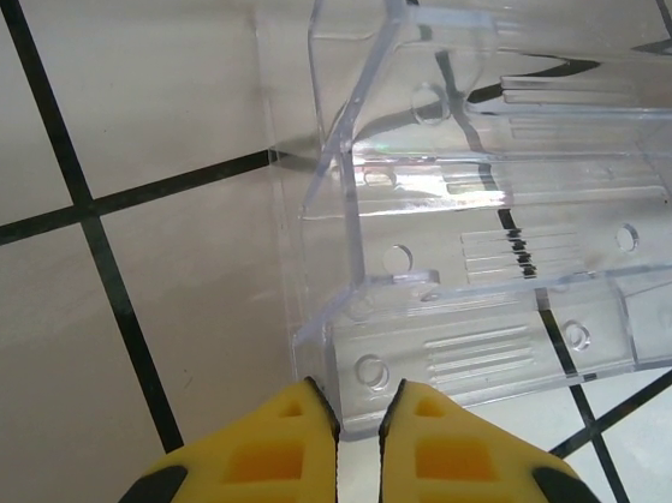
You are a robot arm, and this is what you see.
distant one of the point at (656, 311), the point at (3, 388): The point at (656, 311)
z offset the point at (338, 153) from the point at (114, 341): 0.8 inches
the point at (644, 352) depth estimate: 5.5 inches
measured distance the point at (338, 153) to the point at (126, 465): 3.4 inches
camera range to the point at (536, 75): 5.7 inches
estimated depth of the point at (126, 465): 3.9 inches
